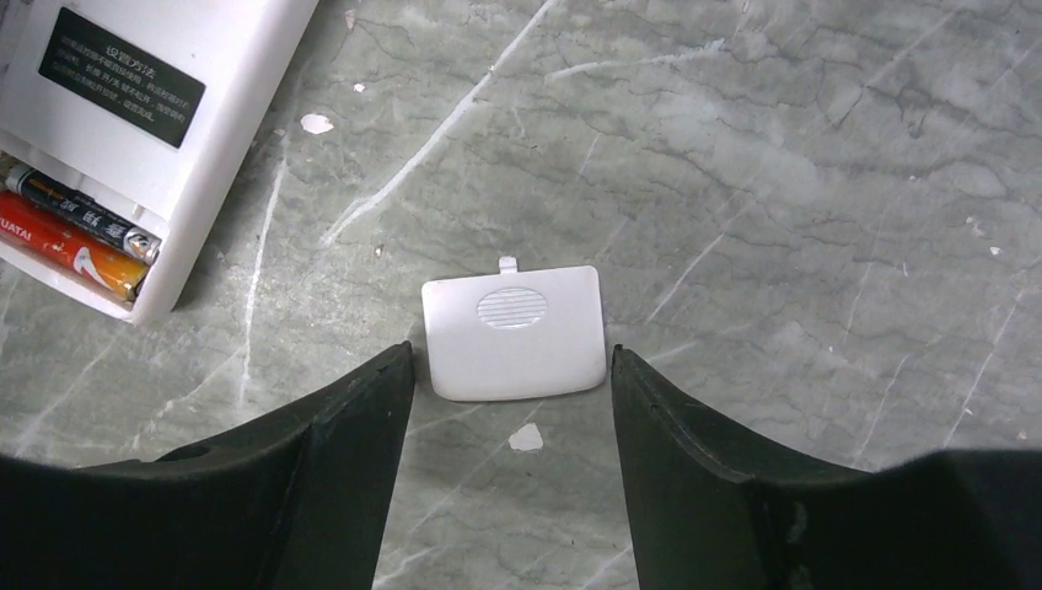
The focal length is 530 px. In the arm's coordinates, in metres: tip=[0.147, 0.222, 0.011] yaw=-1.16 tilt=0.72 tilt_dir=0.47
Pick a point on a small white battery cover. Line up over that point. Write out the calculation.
Small white battery cover: pixel (511, 322)
Going straight down, the gripper lands at: (511, 355)
Error right in the image: about 0.001 m
Error up in the image: about 0.009 m
Image right, in the arm's axes = (cos(yaw), sin(yaw)) = (cos(-1.16), sin(-1.16)) = (0.399, -0.917)
Image up, in the arm's axes = (-sin(yaw), cos(yaw)) = (0.917, 0.399)
Move = error right * image right + error up * image up = 0.001 * (0.399, -0.917) + 0.009 * (0.917, 0.399) = (0.009, 0.003) m
Target = tip + move = (0.147, 0.222) + (0.009, 0.003) = (0.156, 0.225) m
Distance to move = sqrt(0.009^2 + 0.003^2) = 0.009 m
Already lined up (within 0.02 m)? 0.009 < 0.02, so yes
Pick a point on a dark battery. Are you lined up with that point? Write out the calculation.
Dark battery: pixel (31, 183)
Going straight down, the gripper lands at: (511, 355)
Error right in the image: about -0.121 m
Error up in the image: about 0.048 m
Image right, in the arm's axes = (cos(yaw), sin(yaw)) = (cos(-1.16), sin(-1.16)) = (0.399, -0.917)
Image up, in the arm's axes = (-sin(yaw), cos(yaw)) = (0.917, 0.399)
Move = error right * image right + error up * image up = -0.121 * (0.399, -0.917) + 0.048 * (0.917, 0.399) = (-0.004, 0.130) m
Target = tip + move = (0.147, 0.222) + (-0.004, 0.130) = (0.143, 0.352) m
Distance to move = sqrt((-0.004)^2 + 0.130^2) = 0.130 m
Lined up (within 0.02 m)? 0.130 >= 0.02, so no
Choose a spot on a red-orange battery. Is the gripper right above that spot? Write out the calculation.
Red-orange battery: pixel (41, 232)
Going straight down, the gripper lands at: (511, 355)
Error right in the image: about -0.121 m
Error up in the image: about 0.036 m
Image right, in the arm's axes = (cos(yaw), sin(yaw)) = (cos(-1.16), sin(-1.16)) = (0.399, -0.917)
Image up, in the arm's axes = (-sin(yaw), cos(yaw)) = (0.917, 0.399)
Move = error right * image right + error up * image up = -0.121 * (0.399, -0.917) + 0.036 * (0.917, 0.399) = (-0.015, 0.125) m
Target = tip + move = (0.147, 0.222) + (-0.015, 0.125) = (0.132, 0.347) m
Distance to move = sqrt((-0.015)^2 + 0.125^2) = 0.126 m
Lined up (within 0.02 m)? 0.126 >= 0.02, so no
